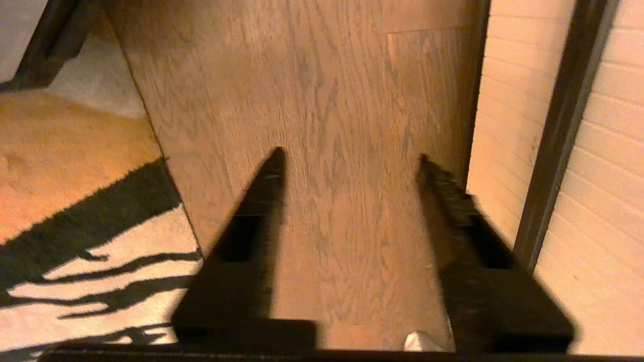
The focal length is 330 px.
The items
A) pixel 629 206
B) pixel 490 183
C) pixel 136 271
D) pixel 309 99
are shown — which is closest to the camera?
pixel 629 206

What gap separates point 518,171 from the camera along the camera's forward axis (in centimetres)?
33.5

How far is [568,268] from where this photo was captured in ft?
0.919

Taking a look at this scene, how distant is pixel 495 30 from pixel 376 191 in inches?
12.11

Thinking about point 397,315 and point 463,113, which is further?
point 397,315

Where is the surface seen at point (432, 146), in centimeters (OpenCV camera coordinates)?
(18.2, -6.1, 54.6)

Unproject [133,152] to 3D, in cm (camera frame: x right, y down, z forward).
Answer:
(-28.6, -4.5, 48.0)

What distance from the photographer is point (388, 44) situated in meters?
0.457

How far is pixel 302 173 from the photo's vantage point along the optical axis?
54.0 cm

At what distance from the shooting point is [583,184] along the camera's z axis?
251 millimetres

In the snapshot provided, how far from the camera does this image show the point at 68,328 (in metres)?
0.612

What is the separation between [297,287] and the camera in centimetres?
66.2

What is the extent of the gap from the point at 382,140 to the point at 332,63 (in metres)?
0.148

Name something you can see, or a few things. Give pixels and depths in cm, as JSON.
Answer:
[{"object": "patterned rug", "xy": [75, 211], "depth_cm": 50.9}, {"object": "drawer", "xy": [604, 161], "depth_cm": 23.1}]

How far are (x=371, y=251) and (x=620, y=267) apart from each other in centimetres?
43.3

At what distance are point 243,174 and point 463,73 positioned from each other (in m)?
0.376

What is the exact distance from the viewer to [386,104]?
1.642ft

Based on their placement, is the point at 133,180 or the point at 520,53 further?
the point at 133,180
